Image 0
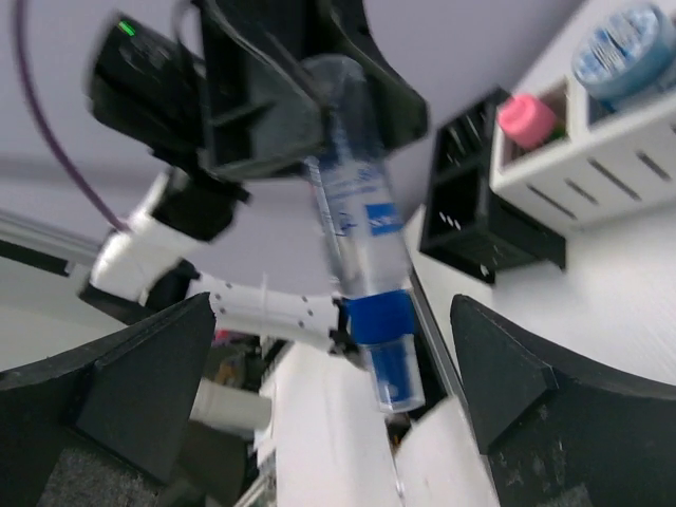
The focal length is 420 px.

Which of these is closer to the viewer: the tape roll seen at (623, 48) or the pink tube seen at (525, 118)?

The tape roll

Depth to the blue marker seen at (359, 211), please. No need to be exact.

About 0.14 metres

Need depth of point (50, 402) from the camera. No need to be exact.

About 0.07 metres

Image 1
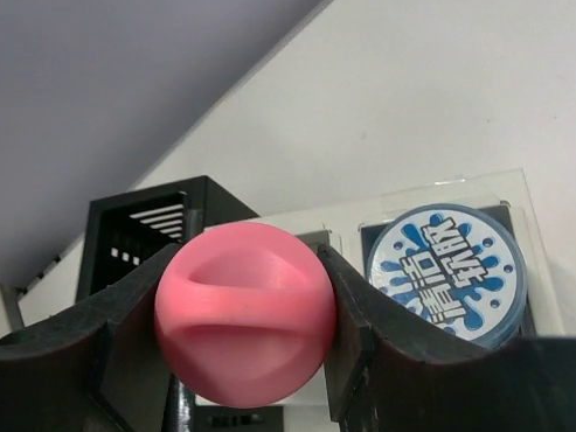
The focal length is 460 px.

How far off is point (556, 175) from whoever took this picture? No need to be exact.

About 0.35 metres

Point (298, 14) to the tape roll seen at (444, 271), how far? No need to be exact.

About 0.44 metres

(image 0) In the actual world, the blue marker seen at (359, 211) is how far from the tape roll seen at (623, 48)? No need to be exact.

About 0.29 metres

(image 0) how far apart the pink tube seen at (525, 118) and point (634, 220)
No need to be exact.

About 0.16 metres

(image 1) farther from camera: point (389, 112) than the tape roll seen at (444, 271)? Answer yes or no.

Yes

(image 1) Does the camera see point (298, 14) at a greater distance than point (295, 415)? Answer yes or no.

Yes

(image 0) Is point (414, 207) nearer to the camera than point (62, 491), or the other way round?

Point (62, 491)

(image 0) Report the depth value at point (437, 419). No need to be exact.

About 0.53 metres

